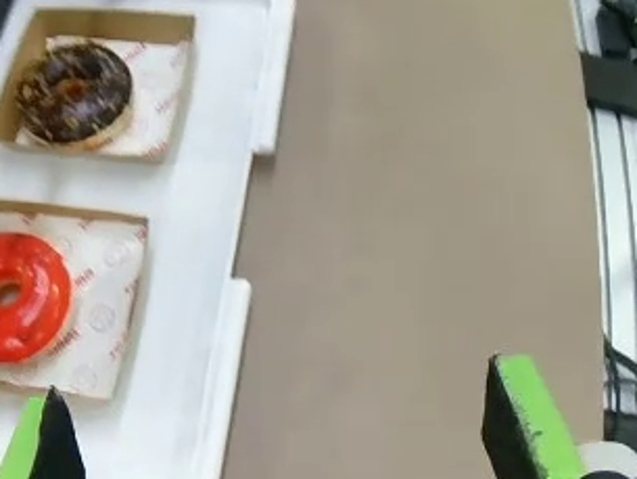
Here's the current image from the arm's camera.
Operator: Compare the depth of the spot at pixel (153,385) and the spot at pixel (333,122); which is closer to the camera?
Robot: the spot at pixel (153,385)
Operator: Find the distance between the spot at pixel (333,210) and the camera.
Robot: around 54.1 centimetres
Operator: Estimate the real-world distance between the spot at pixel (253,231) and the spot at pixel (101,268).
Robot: around 11.0 centimetres
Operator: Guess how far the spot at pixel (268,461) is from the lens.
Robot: around 46.8 centimetres
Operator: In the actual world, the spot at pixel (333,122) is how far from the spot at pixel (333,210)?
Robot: around 7.4 centimetres
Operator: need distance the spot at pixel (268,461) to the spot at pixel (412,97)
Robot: around 29.5 centimetres
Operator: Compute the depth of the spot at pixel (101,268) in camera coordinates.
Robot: around 50.8 centimetres
